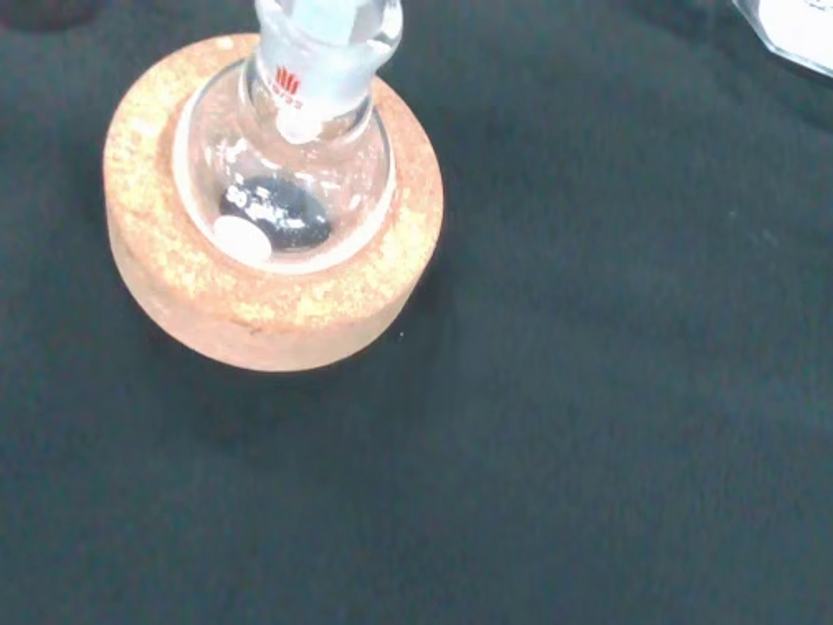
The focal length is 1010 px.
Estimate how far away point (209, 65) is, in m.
0.240
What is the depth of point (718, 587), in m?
0.277
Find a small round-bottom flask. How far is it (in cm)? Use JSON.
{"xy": [281, 147], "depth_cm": 21.9}
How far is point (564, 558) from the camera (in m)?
0.265
